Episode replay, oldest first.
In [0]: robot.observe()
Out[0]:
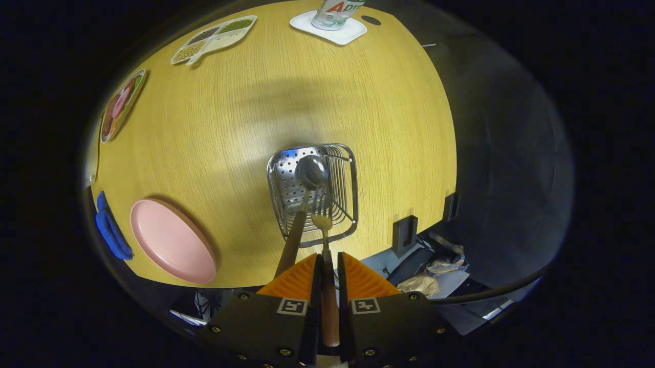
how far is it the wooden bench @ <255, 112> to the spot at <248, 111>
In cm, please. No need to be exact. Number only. 1
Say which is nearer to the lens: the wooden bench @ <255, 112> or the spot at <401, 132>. wooden bench @ <255, 112>
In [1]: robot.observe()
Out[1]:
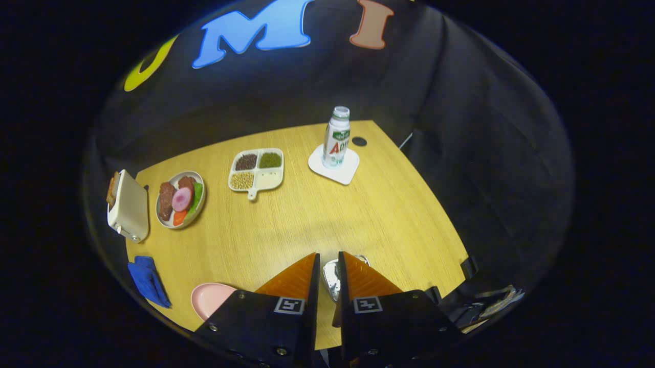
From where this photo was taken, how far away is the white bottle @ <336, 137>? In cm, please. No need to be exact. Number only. 38
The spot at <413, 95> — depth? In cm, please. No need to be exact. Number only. 57
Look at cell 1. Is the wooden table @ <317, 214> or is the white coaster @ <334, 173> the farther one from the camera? white coaster
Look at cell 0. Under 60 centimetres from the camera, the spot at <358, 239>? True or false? true
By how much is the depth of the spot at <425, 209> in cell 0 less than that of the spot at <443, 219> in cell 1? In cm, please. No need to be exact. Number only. 8
